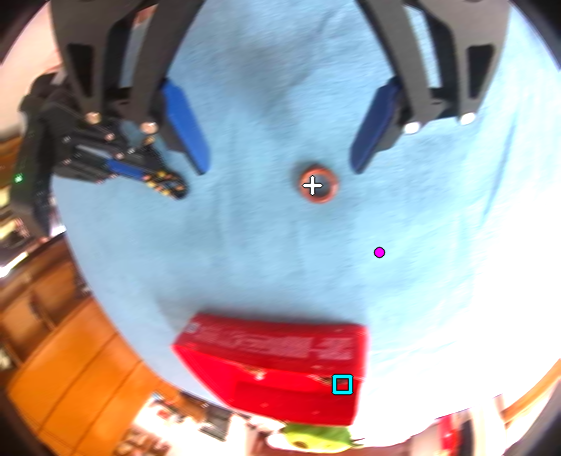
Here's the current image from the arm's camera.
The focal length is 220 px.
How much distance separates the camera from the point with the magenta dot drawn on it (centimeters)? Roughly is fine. 18 cm
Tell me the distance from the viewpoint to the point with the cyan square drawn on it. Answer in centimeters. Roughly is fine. 28 cm
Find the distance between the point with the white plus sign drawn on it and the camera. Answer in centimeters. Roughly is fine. 17 cm
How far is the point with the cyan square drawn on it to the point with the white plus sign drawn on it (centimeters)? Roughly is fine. 33 cm
